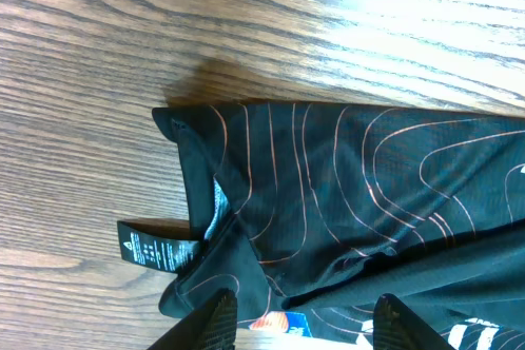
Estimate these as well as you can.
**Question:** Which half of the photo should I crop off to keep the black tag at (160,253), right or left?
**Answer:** right

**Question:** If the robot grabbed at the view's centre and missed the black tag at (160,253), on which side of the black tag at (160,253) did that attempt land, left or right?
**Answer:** right

